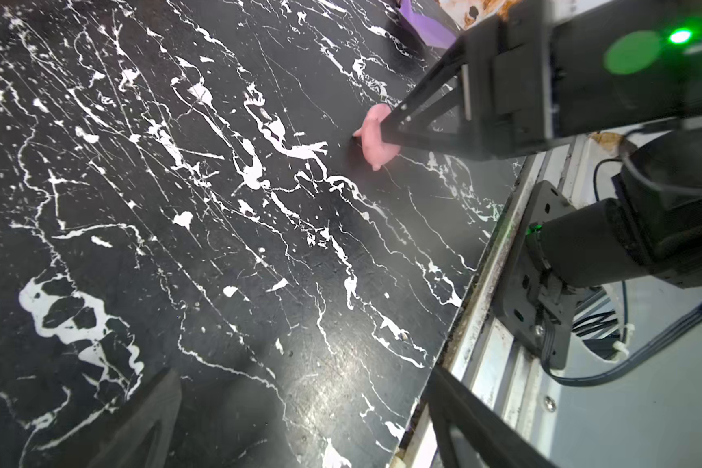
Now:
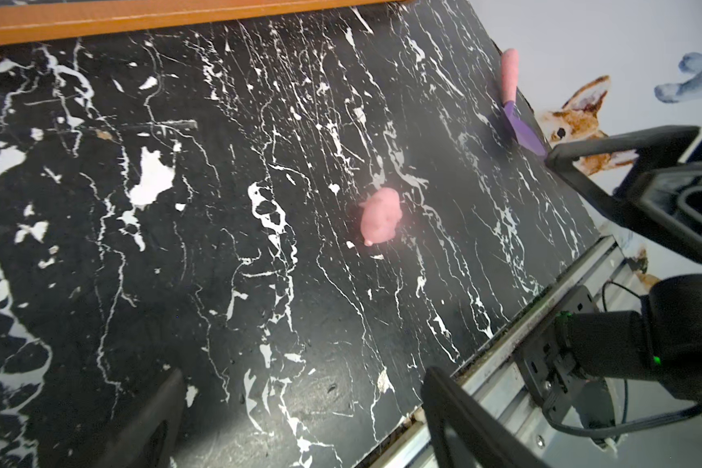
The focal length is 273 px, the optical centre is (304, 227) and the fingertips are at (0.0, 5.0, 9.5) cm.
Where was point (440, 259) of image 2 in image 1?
[368, 241]
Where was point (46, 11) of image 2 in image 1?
out of view
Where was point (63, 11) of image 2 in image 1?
out of view
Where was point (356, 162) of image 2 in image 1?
[211, 165]
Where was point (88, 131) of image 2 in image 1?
out of view
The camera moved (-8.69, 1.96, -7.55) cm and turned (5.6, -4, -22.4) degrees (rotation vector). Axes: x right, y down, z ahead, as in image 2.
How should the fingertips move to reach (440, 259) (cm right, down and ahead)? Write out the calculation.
Match in image 1: (368, 241)
Lens distortion: small
Corrected for the turn = (368, 241) rotated by (-5.6, 4, 22.4) degrees = (373, 296)
Parallax in x = 373 − 440 = -67 px
Pixels from centre = 373 − 304 = 69 px
Depth = (focal length × move right − pixels from centre × move ahead) / parallax = (273 × (-8.69) − 69 × (-7.55)) / (-67) = (-2372.37 − (-520.95)) / (-67) = -1851.42 / (-67) = 27.6 cm
Right of the camera ≈ 13.7 cm
Down from the camera ≈ 3.0 cm
Offset = (right, down, depth) − fingertips = (13.7, 3.0, 27.6) − (0.0, 5.0, 9.5) = (13.7, -2.0, 18.1) cm
Would the fingertips close on that exact spot? no
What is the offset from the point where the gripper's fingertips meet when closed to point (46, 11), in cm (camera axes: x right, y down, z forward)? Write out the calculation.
Match in image 1: out of view, so can't triangulate
Depth ≈ 17.0 cm
Right of the camera ≈ -16.2 cm
Down from the camera ≈ -12.7 cm
Offset = (right, down, depth) − fingertips = (-16.2, -12.7, 17.0) − (0.0, 5.0, 9.5) = (-16.2, -17.7, 7.5) cm
Would the fingertips close on that exact spot? no
